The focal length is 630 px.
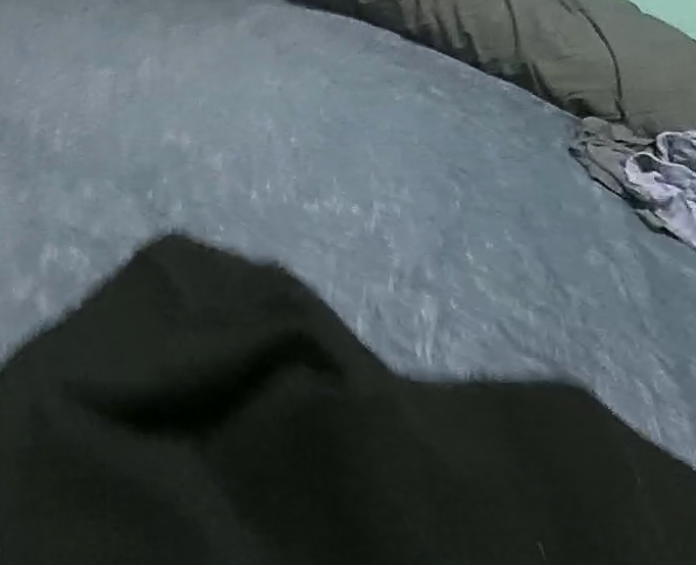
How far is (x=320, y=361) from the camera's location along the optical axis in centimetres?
19.7

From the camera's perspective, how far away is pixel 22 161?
0.320 meters

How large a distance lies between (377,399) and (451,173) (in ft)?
1.054

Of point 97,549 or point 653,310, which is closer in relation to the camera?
point 97,549

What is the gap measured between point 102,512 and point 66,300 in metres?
0.126

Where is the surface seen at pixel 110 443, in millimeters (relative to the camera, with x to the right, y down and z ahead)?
(-65, 40, 157)

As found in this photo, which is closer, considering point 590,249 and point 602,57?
point 590,249

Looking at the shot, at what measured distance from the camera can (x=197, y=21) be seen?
0.585 m

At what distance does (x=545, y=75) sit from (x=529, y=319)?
47.2 cm

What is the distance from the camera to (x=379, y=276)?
33.4 cm

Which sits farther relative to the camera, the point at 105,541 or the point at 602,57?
the point at 602,57

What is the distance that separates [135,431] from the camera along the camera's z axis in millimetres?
165

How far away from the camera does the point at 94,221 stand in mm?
295

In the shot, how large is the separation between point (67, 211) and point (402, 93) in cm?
37.0

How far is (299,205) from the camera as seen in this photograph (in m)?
0.364

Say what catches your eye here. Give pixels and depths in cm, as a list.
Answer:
- black garment (303,477): 16.8 cm

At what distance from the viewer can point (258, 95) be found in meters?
0.479

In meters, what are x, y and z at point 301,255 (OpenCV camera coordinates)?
(-0.024, -0.014, 0.326)
